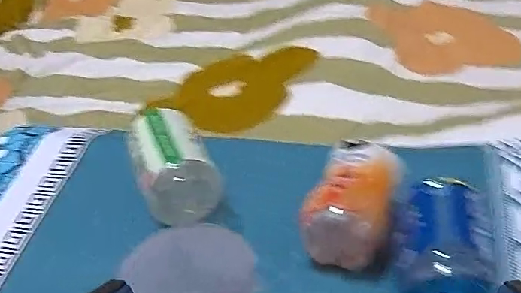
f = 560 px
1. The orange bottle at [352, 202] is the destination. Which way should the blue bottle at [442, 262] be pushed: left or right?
Left.
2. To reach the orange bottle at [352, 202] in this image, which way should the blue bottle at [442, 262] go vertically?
Up.
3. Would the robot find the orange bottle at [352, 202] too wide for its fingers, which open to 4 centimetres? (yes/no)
Yes.
